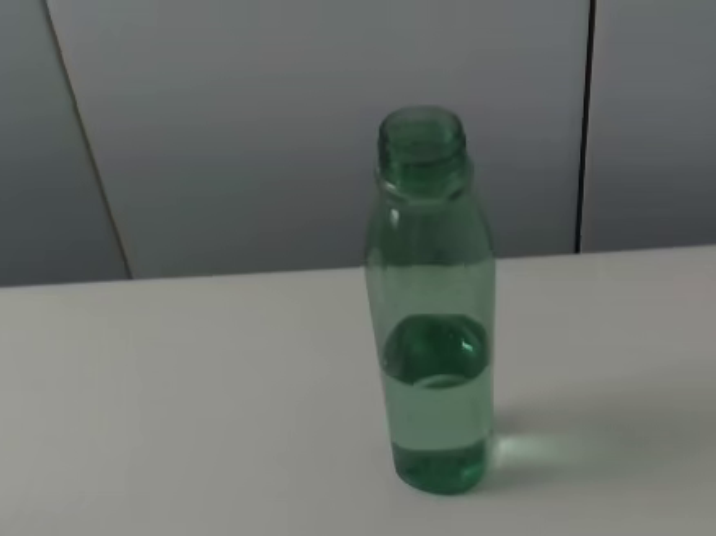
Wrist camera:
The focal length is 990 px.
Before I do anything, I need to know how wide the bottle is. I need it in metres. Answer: 0.063 metres.
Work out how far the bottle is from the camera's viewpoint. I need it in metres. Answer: 0.495 metres.
